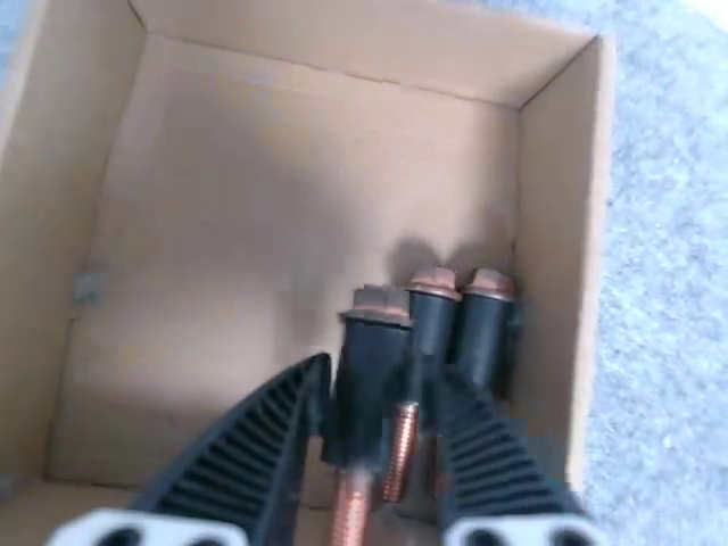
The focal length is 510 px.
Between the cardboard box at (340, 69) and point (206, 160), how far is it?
Straight line: 57 mm.

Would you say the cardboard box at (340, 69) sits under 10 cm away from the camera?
no

